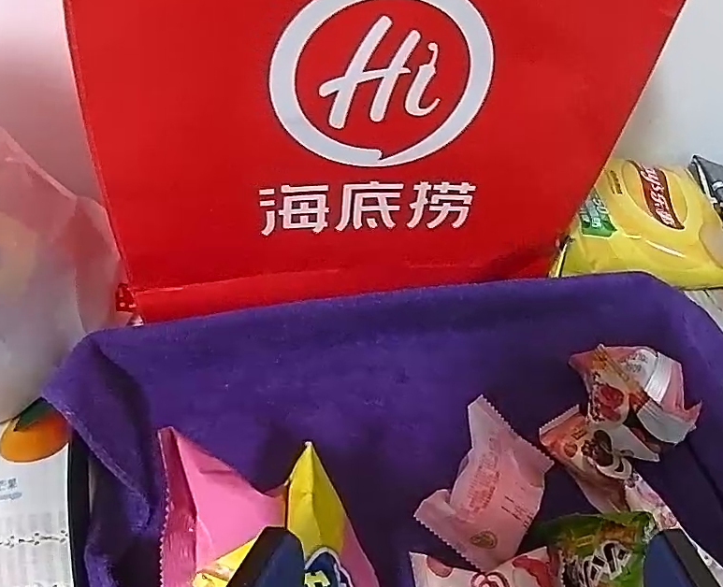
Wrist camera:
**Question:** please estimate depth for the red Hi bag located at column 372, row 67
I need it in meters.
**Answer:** 0.202 m

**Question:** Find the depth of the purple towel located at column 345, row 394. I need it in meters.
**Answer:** 0.288 m

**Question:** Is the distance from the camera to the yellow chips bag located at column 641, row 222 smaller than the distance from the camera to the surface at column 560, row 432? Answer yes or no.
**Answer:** no

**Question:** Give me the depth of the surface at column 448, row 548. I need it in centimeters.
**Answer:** 23.6 cm

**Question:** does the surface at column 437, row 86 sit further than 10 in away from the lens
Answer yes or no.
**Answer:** no

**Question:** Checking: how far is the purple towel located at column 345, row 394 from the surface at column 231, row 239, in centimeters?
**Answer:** 9.7 cm

